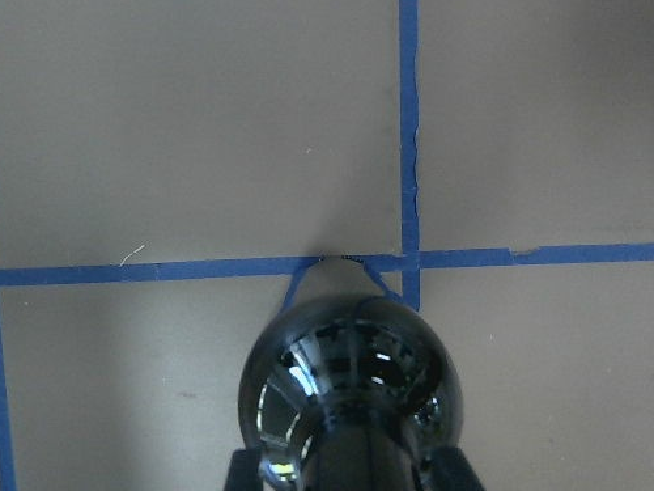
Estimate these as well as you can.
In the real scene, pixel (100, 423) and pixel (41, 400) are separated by 3.7 cm, point to point.
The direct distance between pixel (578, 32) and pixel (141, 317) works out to 28.7 cm.
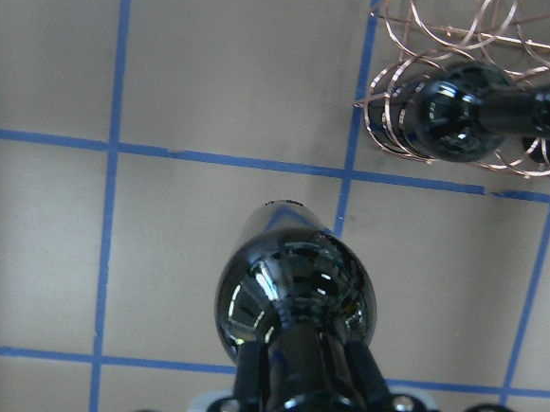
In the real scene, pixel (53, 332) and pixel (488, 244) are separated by 49.4 cm, point to point.
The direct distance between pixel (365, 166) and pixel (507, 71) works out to 17.7 cm.
